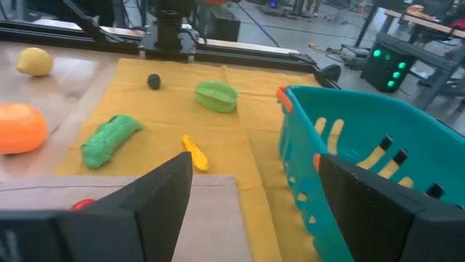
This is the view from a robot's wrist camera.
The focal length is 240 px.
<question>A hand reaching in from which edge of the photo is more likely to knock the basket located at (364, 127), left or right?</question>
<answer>Right</answer>
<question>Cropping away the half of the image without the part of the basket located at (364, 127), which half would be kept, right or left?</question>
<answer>Right</answer>
